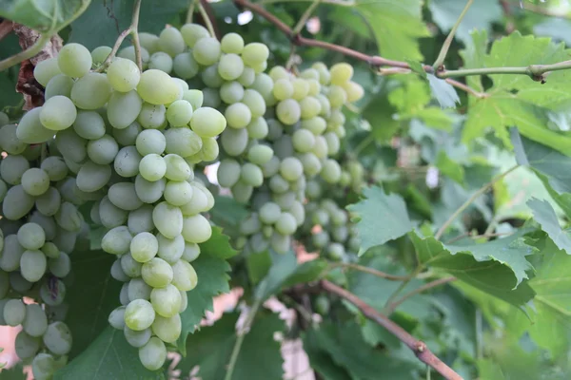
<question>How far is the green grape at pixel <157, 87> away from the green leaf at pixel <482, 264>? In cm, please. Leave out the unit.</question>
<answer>24.7</answer>
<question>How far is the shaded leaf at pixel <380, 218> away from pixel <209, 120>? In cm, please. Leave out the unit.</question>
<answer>16.7</answer>
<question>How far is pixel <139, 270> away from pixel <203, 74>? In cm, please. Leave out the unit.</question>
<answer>14.7</answer>
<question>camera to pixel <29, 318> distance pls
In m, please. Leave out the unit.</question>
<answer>0.447</answer>
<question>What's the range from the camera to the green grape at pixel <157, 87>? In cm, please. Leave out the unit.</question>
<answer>41.2</answer>
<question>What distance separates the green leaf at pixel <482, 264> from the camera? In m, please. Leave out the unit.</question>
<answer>0.497</answer>
